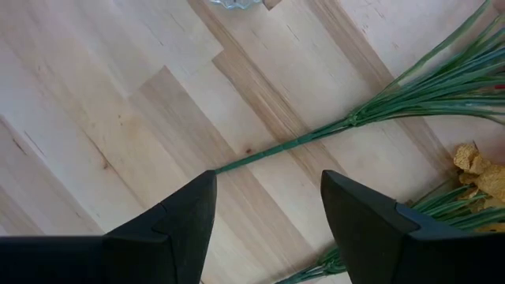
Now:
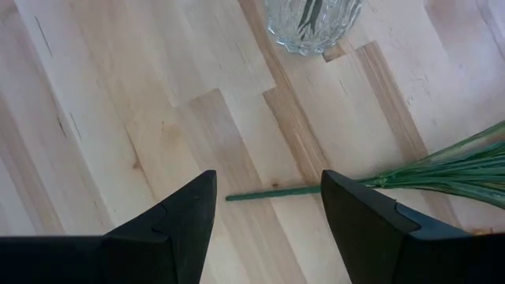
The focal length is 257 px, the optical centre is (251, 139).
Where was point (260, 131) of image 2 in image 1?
[219, 99]
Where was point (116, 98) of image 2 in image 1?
[65, 103]
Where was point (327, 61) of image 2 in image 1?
[269, 8]
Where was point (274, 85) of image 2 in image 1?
[221, 48]
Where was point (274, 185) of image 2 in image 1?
[248, 151]
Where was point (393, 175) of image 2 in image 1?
[362, 110]
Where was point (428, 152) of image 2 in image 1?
[394, 77]
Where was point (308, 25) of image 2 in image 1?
out of view
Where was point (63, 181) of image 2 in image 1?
[39, 200]
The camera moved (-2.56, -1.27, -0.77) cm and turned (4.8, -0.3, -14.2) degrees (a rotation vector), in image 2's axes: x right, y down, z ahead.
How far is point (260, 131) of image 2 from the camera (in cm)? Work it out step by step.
Match in image 1: (219, 99)
Lens distortion: small
With the camera's turn undone = (219, 99) rotated by (-4.8, 0.3, 14.2) degrees = (229, 114)
Parallax in x = 229 - 260 = -31 px
Pixels from centre = 229 - 251 = -22 px
Depth = (focal length * move right - pixels from centre * move ahead) / parallax = (257 * (-2.56) - (-22) * (-0.77)) / (-31) = (-657.92 - 16.94) / (-31) = -674.86 / (-31) = 21.8 cm
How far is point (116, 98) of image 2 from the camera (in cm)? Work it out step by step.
Match in image 1: (65, 103)
Lens distortion: small
With the camera's turn undone = (65, 103) rotated by (-4.8, 0.3, 14.2) degrees = (81, 81)
Parallax in x = 81 - 116 = -35 px
Pixels from centre = 81 - 251 = -170 px
Depth = (focal length * move right - pixels from centre * move ahead) / parallax = (257 * (-2.56) - (-170) * (-0.77)) / (-35) = (-657.92 - 130.9) / (-35) = -788.82 / (-35) = 22.5 cm
